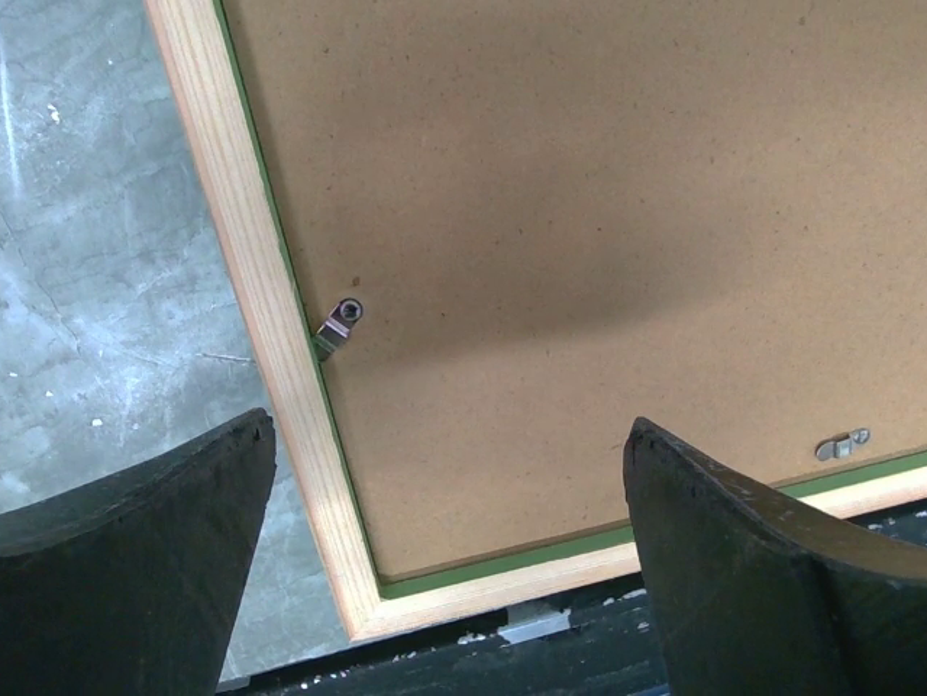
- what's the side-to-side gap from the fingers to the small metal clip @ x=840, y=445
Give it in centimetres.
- right: 14.8 cm
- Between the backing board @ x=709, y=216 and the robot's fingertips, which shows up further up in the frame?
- the backing board @ x=709, y=216
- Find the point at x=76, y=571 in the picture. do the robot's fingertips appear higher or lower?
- higher
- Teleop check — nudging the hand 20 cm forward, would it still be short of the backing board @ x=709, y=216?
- no
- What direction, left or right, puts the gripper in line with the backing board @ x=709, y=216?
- right
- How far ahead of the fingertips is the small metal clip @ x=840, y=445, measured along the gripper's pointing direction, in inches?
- approximately 1.8 in
